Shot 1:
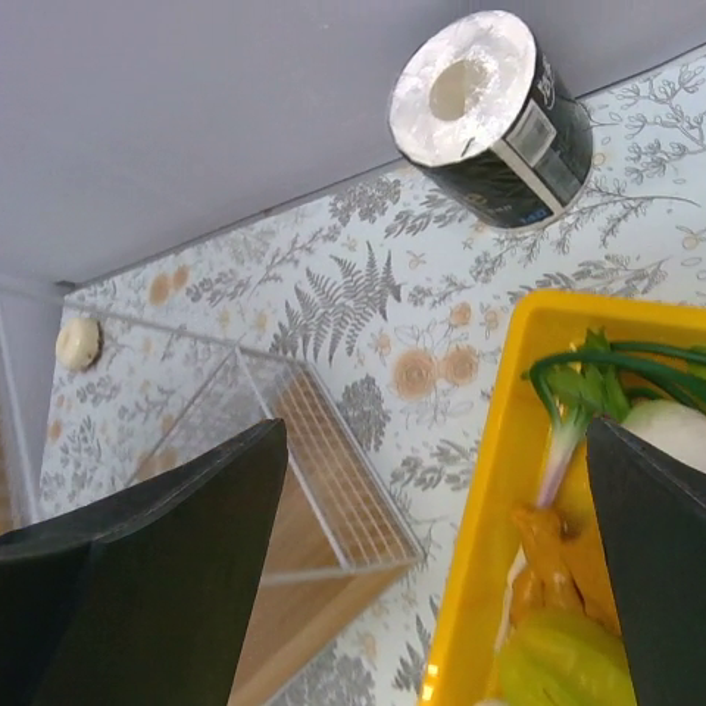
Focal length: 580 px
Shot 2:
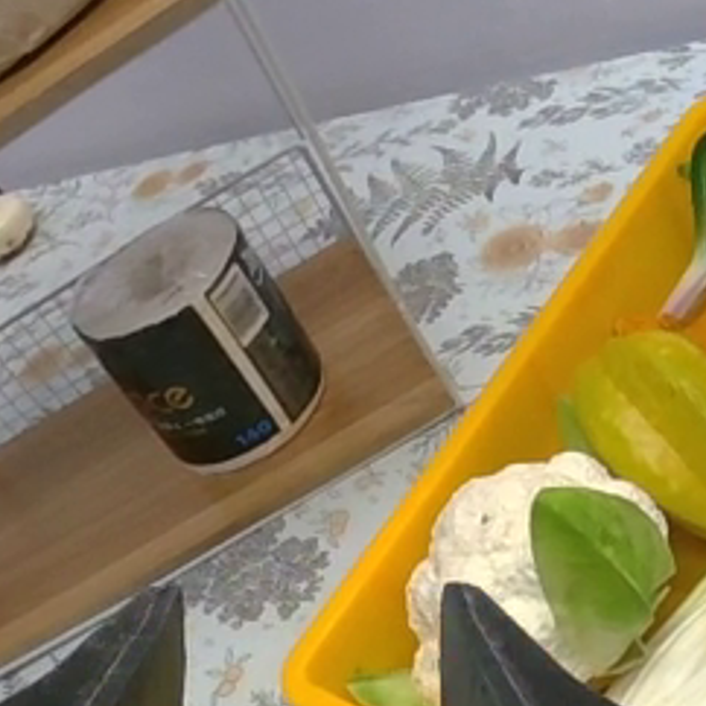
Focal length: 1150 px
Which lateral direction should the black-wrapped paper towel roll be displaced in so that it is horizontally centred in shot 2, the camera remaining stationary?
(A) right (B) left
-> (A) right
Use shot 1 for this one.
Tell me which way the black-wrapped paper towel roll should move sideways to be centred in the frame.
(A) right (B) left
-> (B) left
